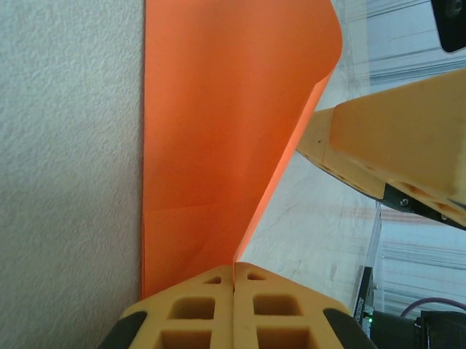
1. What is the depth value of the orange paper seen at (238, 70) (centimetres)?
Around 11 cm.
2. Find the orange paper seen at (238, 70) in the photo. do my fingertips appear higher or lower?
Lower.
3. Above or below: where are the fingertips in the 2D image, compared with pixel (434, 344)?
Above.
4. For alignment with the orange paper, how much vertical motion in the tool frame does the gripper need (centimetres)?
6 cm up.
